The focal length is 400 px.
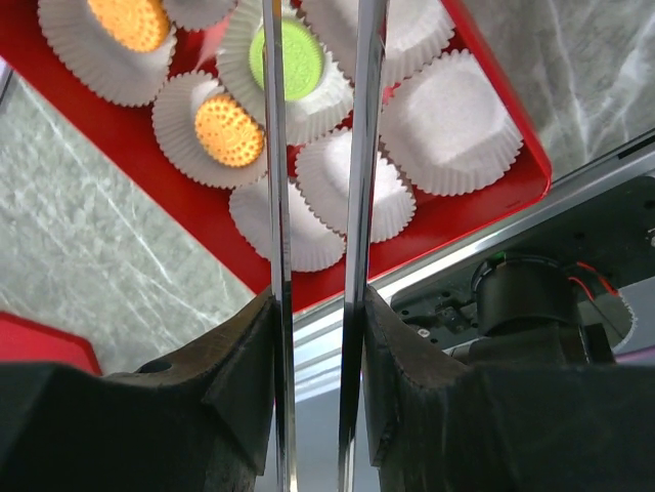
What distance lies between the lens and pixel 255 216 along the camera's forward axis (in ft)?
0.995

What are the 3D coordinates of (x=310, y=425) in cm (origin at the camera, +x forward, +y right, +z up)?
(50.7, -3.1, -23.0)

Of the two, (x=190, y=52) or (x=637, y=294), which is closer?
(x=190, y=52)

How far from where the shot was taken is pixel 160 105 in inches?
9.99

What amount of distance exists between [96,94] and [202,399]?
0.257 meters

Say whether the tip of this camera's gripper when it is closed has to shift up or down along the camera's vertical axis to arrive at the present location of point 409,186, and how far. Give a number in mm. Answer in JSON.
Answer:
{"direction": "up", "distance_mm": 55}

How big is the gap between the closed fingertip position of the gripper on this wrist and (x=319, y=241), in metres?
0.168

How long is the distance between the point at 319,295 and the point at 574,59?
204 millimetres

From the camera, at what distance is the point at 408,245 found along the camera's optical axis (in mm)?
252

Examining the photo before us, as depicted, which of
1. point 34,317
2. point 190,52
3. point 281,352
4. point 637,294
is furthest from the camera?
point 34,317

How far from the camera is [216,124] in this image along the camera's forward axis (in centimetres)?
26.6

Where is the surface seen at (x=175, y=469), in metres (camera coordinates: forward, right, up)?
(0.061, -0.025, -0.035)

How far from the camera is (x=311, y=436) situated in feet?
1.720

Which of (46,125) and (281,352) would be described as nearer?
(281,352)

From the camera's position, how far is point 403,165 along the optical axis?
24.6 cm

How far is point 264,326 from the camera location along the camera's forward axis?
114mm

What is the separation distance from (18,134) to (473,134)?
1.184ft

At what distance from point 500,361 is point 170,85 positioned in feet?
0.812

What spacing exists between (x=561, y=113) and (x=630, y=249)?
0.340 ft

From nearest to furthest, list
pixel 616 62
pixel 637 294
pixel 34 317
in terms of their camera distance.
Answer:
pixel 616 62 < pixel 637 294 < pixel 34 317

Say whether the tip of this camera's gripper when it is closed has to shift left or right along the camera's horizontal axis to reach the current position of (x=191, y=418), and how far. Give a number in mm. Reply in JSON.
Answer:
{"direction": "left", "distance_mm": 16}

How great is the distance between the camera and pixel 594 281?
27.6 cm

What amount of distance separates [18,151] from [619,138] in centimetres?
45.1

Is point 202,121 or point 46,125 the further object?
point 46,125

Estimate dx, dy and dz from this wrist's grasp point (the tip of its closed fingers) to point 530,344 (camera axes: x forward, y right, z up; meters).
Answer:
(0.041, 0.098, -0.030)

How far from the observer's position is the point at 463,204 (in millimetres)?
243

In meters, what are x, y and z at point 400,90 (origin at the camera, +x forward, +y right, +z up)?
(0.239, 0.039, 0.091)
